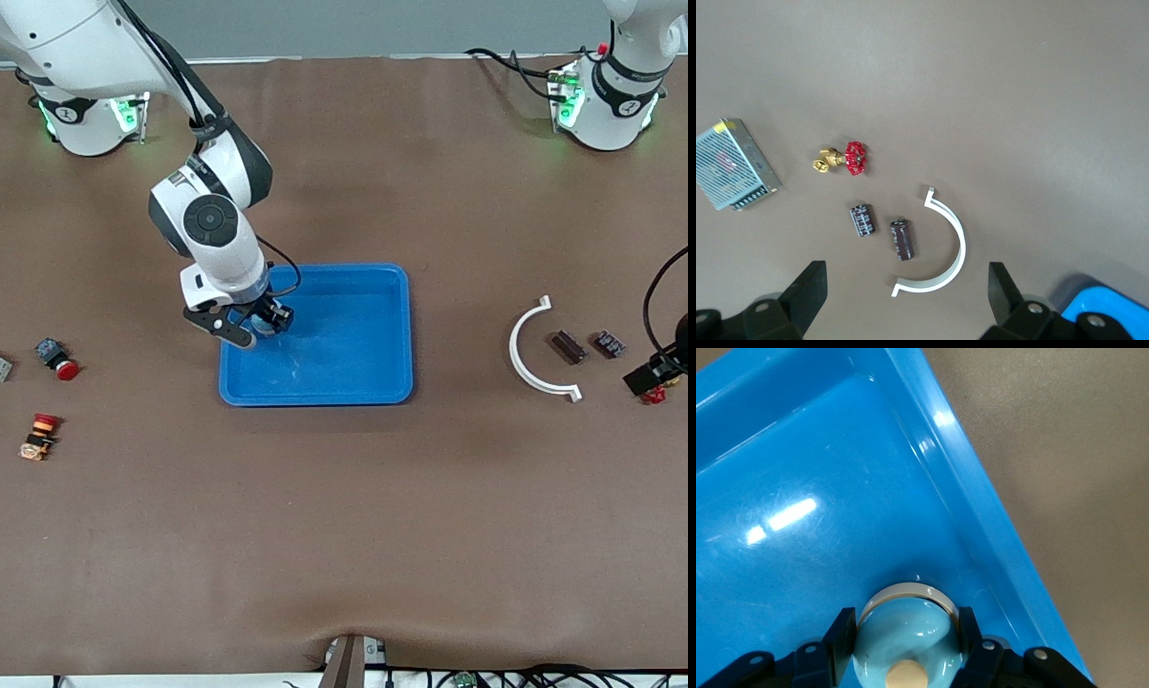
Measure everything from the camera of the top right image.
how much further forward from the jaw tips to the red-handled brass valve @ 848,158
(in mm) 239 mm forward.
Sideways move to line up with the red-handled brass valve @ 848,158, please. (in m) Maybe 0.100 m to the left.
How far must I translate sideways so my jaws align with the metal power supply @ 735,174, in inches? From here, 11.5 in to the left.
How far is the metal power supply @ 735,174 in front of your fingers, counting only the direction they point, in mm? 273 mm from the fingertips.
